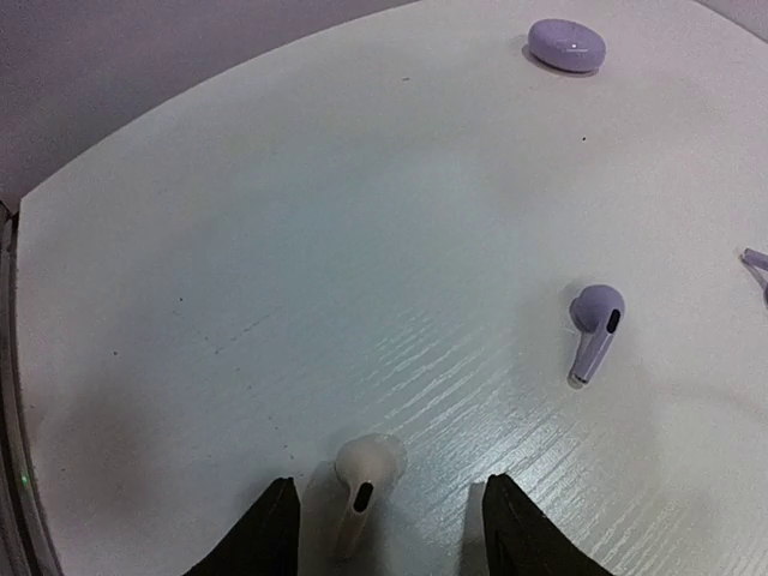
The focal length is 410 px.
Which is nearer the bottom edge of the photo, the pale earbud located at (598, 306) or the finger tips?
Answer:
the finger tips
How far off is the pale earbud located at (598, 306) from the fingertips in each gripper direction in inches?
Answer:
right by 2.5 inches, up by 1.3 inches, forward by 1.5 inches
